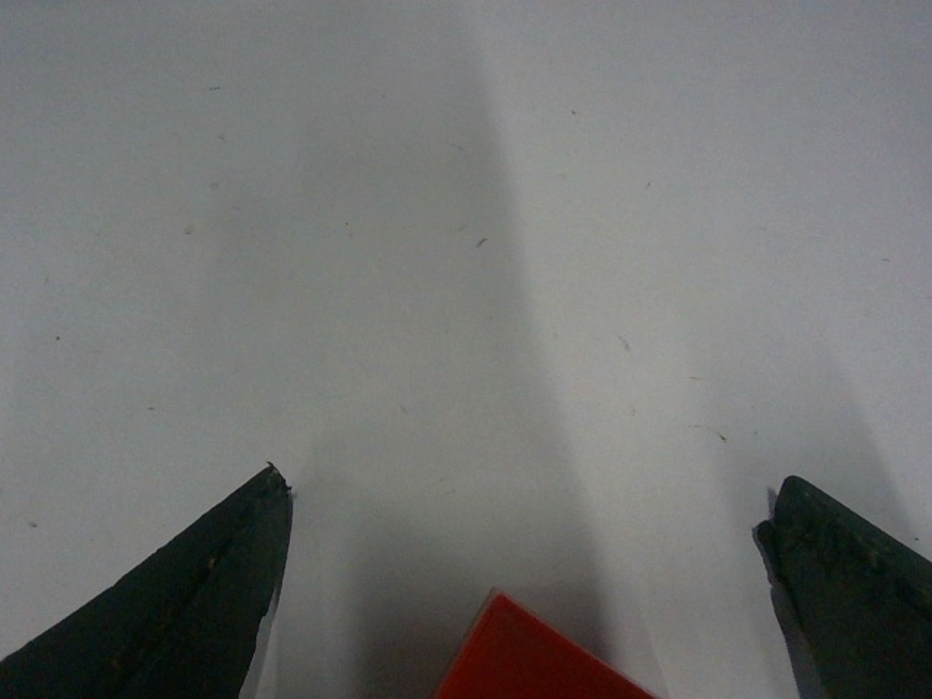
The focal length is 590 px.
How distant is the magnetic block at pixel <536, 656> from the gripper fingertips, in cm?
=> 3.1
